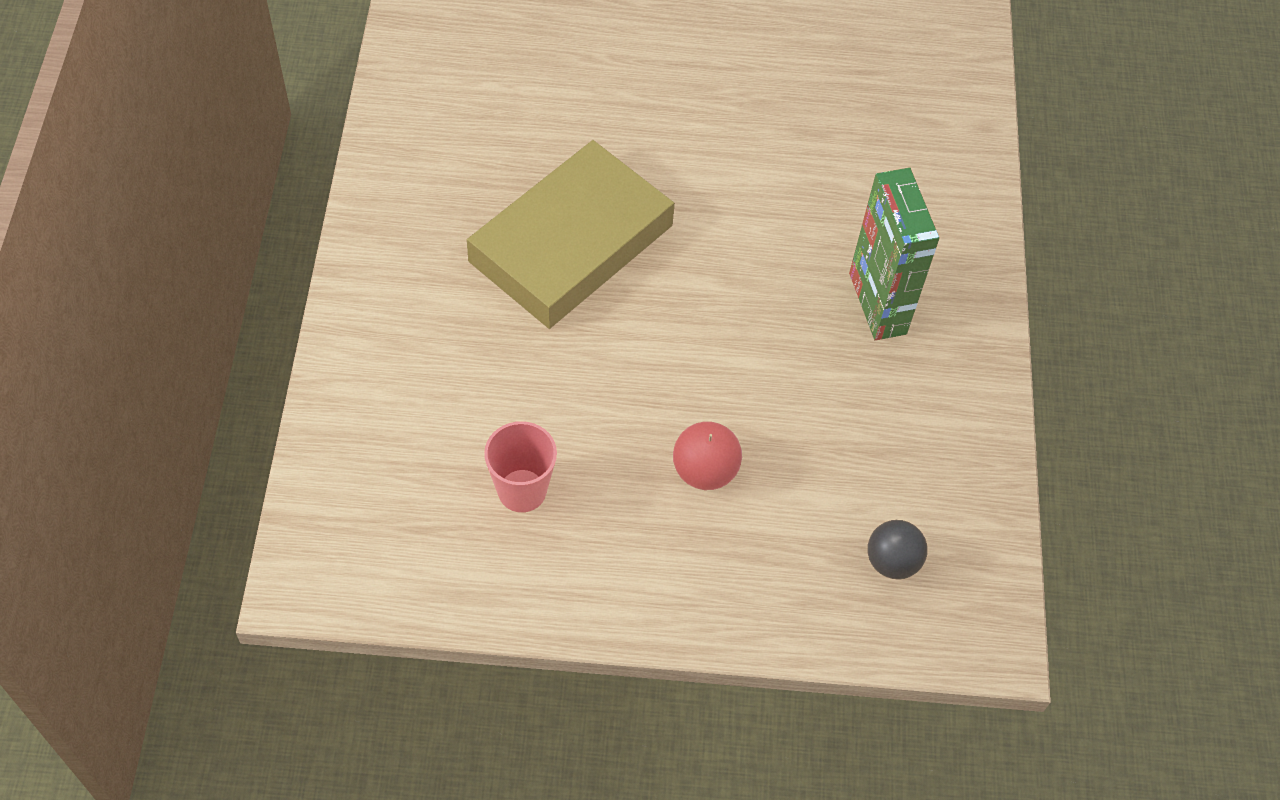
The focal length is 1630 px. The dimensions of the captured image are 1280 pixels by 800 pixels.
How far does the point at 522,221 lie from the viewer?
5.631 feet

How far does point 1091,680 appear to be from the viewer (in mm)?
2214

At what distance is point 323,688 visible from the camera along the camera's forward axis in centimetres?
216.2

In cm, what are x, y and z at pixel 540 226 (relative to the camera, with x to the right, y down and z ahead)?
(-10.4, -18.2, 171.4)

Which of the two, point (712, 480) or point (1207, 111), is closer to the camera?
point (712, 480)

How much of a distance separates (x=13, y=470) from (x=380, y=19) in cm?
67.5

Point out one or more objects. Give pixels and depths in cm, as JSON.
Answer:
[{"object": "cup", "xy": [521, 463], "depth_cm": 160.2}, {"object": "box", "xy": [893, 253], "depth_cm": 159.7}]

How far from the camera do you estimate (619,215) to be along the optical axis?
1.73m

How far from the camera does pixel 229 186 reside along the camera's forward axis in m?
2.31

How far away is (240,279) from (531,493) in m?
1.03

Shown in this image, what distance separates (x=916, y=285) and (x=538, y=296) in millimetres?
382

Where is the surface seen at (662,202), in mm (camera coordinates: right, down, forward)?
(24, -210, 1737)

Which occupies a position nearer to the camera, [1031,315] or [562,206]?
[562,206]

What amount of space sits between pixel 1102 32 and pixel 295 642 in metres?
1.91

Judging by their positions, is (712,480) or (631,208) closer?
(712,480)

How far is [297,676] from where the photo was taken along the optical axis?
7.117 ft

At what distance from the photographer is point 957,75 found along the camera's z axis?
1901mm

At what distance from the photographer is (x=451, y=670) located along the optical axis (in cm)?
218.3
